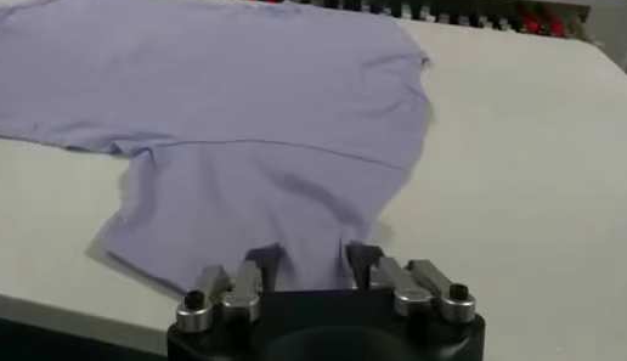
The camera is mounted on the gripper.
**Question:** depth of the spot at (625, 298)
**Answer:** The spot at (625, 298) sits about 0.237 m away.

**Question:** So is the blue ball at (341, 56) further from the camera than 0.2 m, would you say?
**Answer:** I'd need a view that shows the blue ball, and this one doesn't.

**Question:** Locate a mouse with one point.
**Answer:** I can't tell, because I don't see any mouse.

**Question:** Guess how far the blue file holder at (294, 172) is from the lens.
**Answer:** I can't find the blue file holder in this picture.

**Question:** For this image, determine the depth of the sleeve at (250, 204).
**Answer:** Maybe 0.276 m.

